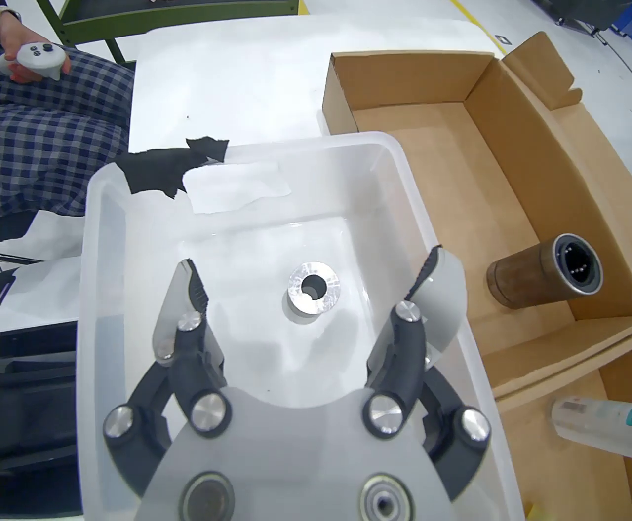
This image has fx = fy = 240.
1. Please report the distance between the lens and the bearing at column 547, row 277. (Unit: inches) Return JSON.
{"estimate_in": 6.7}
2. Between the bearing at column 547, row 277 and the spot at pixel column 292, row 299, how far is it in inches? Return JSON.
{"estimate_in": 7.9}
3. I want to know how far the spot at pixel column 466, row 29 is from the camera. (Unit: inches) Return JSON.
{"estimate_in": 15.3}
4. depth check: the spot at pixel column 495, row 266 vs the spot at pixel column 394, row 293, which is farther
Return JSON.
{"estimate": "spot at pixel column 495, row 266"}
5. Depth check: is the spot at pixel column 292, row 299 in front of the spot at pixel column 125, row 141 from the camera's point of view? Return JSON.
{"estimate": true}
6. How far is the spot at pixel column 295, row 320 from me, looking through this camera in inches? Return JSON.
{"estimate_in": 8.3}
